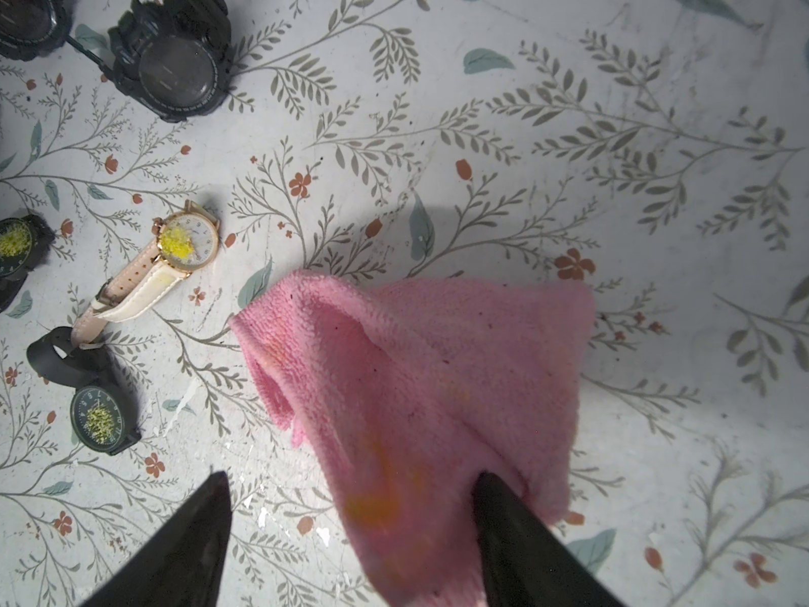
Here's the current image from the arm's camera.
Operator: Turn the image a quarter turn counterclockwise. Which of the chunky black watch at (24, 28) or the beige watch at (182, 249) would then be further left?
Robot: the chunky black watch
Operator: Relative to the chunky black watch at (24, 28), is steering to the right a move toward or away from it?
Robot: away from
